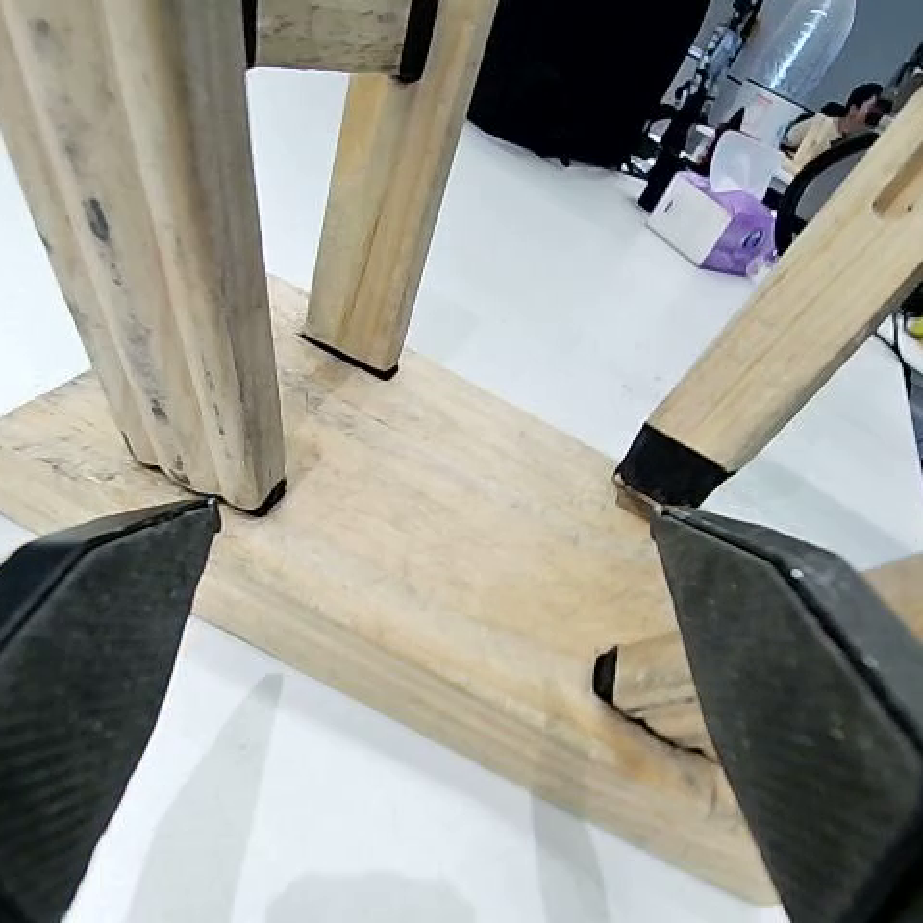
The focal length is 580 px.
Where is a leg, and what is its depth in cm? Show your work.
Pixel: (400, 125)
Endpoints: (338, 160), (443, 189)
Span in the image = √((443 − 338)² + (189 − 160)²) = 109 px
Real span ≈ 3.6 cm
Depth = focal length × real span / span in the image = 580 × 3.6 / 109 = 19.2 cm
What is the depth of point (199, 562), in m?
0.096
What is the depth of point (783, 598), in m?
0.064
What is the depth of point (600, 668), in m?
0.158
